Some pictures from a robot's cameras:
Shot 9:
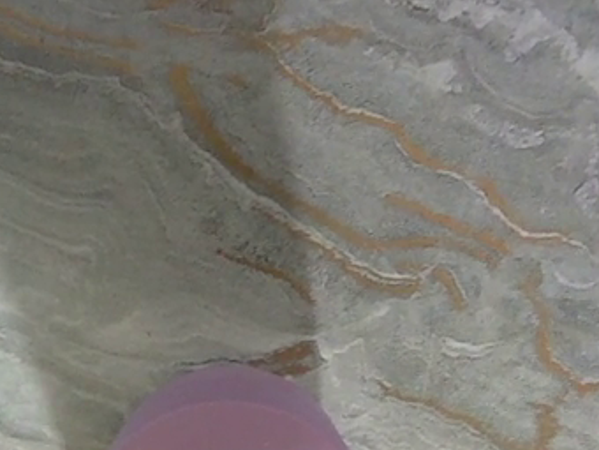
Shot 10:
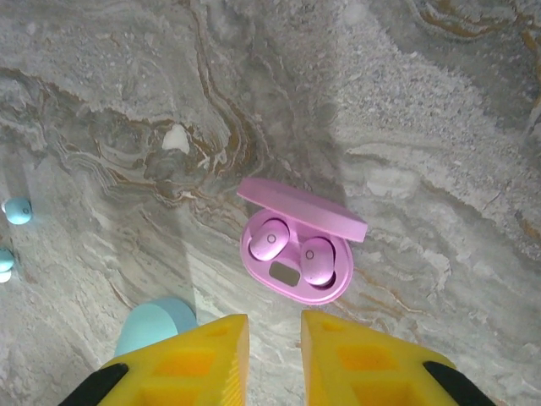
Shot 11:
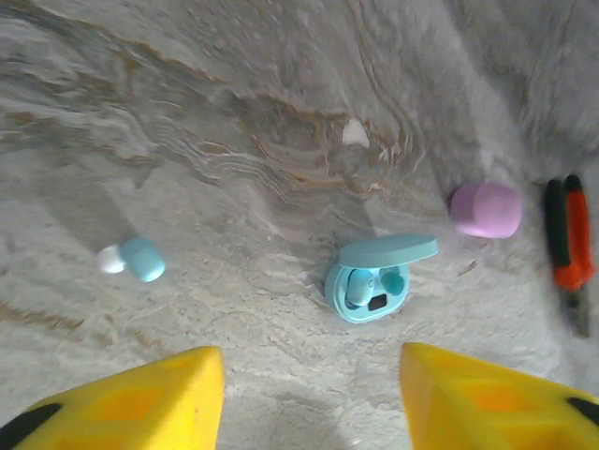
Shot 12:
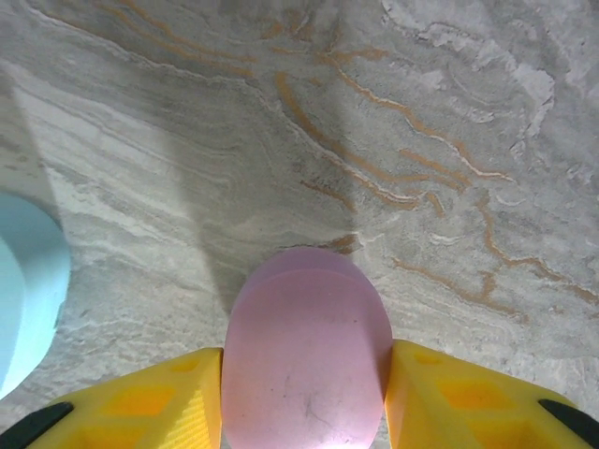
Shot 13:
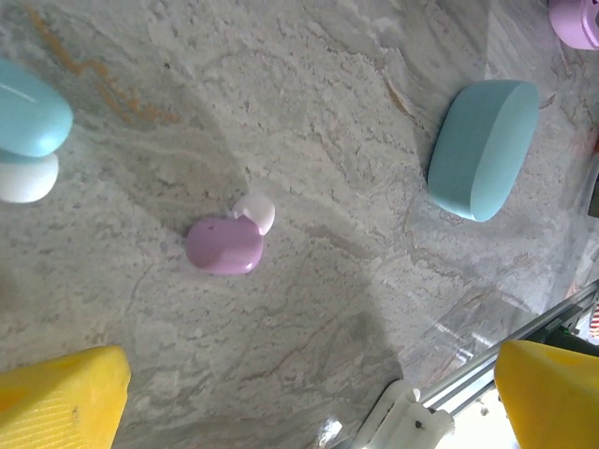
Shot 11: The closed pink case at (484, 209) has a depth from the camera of twenty-six centimetres.
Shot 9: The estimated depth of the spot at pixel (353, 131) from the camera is eleven centimetres.
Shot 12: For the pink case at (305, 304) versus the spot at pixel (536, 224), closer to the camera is the pink case at (305, 304).
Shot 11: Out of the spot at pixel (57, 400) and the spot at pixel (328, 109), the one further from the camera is the spot at pixel (328, 109).
